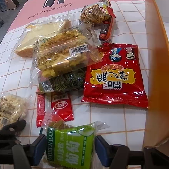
Is the dark seaweed pack located at column 69, row 81 farther from the camera than the nut bag located at column 94, row 13, or is it the other way around? -> The nut bag.
How long would a straight line from the dark seaweed pack located at column 69, row 81 to the bagged bread slice located at column 34, row 36 be? -> 17.5 centimeters.
How far does the nut bag located at column 94, row 13 sit from the red bag located at column 116, row 79? -> 16.5 centimeters.
The small red sachet located at column 61, row 106 or the green raisin packet located at column 71, row 147: which one is farther away from the camera? -> The small red sachet.
Depth-wise, the yellow snack bag located at column 61, row 56 or the bagged bread slice located at column 34, row 36: which comes first? -> The yellow snack bag.
